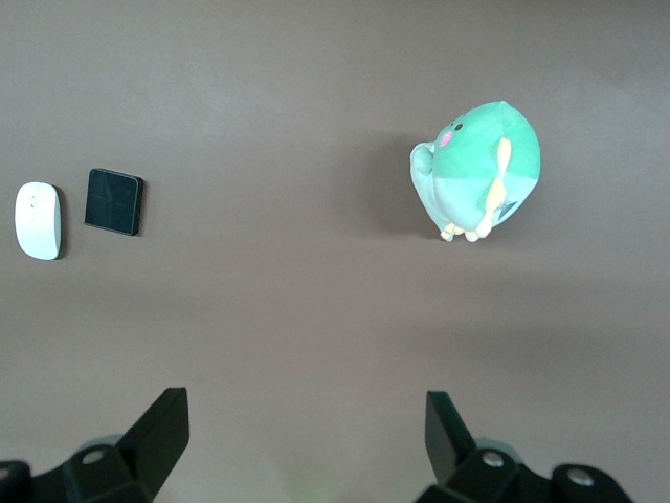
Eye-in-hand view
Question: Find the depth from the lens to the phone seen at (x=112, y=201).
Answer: Roughly 57.3 cm.

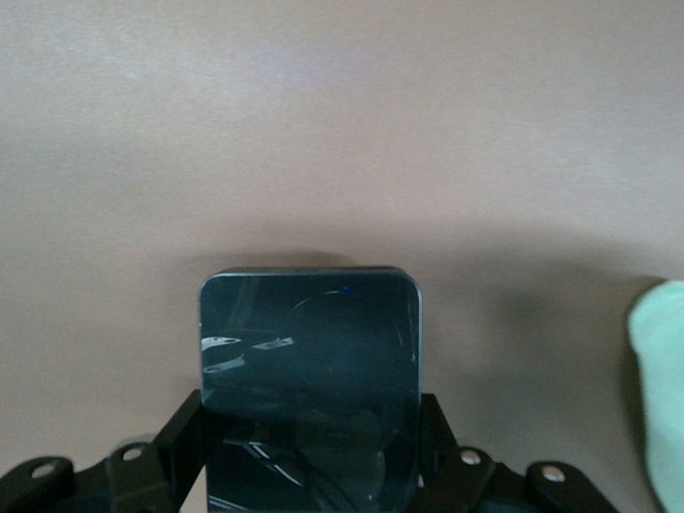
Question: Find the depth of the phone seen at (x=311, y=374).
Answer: Roughly 13.8 cm.

